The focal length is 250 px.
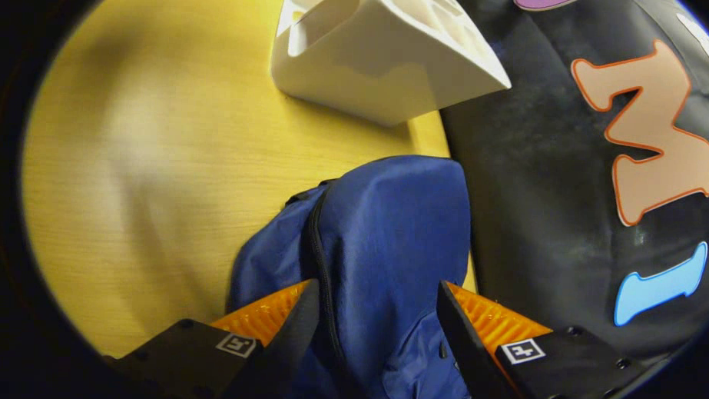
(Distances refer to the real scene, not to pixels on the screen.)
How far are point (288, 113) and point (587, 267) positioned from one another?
1.802 feet

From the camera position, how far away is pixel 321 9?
18.6cm

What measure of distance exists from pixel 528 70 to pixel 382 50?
38.5 cm

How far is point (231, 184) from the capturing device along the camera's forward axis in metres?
0.172

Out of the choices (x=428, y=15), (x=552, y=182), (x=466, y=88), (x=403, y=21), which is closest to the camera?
(x=403, y=21)

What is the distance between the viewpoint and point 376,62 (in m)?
0.184

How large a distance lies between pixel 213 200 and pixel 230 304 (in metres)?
0.085

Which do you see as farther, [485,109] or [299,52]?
[485,109]

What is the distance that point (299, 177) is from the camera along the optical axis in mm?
219

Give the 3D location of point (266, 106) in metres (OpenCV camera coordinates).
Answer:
(-0.085, -0.096, 0.206)

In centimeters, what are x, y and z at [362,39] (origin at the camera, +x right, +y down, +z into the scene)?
(0.1, -13.8, 15.1)

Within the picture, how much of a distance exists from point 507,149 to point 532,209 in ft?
0.467

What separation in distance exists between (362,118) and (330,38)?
0.155 meters

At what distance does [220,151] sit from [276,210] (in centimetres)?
7.1

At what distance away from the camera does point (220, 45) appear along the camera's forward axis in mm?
171

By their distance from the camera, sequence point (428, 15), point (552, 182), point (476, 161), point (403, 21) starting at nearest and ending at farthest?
1. point (403, 21)
2. point (428, 15)
3. point (552, 182)
4. point (476, 161)

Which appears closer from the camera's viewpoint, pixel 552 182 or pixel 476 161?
pixel 552 182

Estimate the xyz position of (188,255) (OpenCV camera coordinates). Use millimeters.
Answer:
(-116, 45, 137)

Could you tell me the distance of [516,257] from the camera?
1.296ft

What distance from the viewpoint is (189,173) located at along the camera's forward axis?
0.149 metres

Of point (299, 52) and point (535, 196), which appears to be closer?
point (299, 52)

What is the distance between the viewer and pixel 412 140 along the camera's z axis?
0.387m

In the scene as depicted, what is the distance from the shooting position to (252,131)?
19.2 cm
